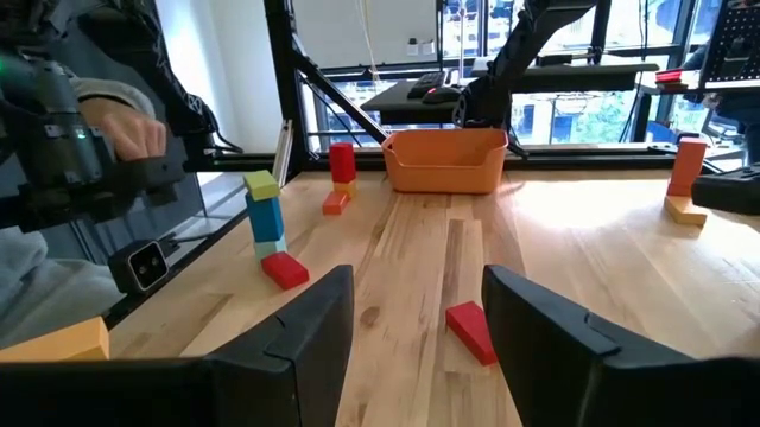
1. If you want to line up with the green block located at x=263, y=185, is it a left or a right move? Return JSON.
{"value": "left"}
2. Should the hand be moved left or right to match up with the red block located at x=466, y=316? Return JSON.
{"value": "right"}
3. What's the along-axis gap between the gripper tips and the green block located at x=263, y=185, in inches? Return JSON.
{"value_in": 12.1}
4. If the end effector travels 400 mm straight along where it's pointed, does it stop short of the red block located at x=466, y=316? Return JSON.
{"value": false}
